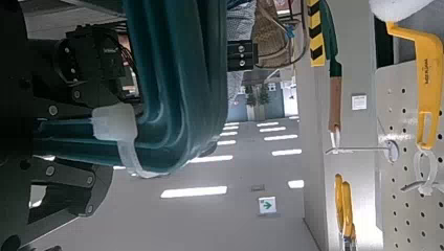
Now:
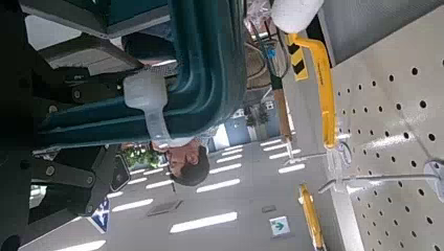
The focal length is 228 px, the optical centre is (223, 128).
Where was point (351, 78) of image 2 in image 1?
hidden
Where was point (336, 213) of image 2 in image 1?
[325, 201]
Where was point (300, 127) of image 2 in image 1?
[304, 113]
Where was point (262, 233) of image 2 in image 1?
[249, 210]
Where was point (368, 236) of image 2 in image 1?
[394, 232]
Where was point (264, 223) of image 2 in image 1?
[252, 200]
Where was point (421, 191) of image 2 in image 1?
out of view
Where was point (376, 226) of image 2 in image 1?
[410, 225]
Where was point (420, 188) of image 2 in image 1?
out of view
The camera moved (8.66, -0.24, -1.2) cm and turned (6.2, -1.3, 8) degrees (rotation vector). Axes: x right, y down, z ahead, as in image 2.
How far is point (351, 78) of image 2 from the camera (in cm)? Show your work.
Match in image 1: hidden, so can't triangulate
Estimated depth ≈ 29.3 cm
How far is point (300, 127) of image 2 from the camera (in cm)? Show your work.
Match in image 1: (304, 113)
Lens distortion: small
With the camera's turn undone = (304, 113) rotated by (-6.2, 1.3, -8) degrees = (308, 126)
Shift in x = 308 - 300 = 8 px, too small to triangulate
Estimated depth ≈ 260.4 cm
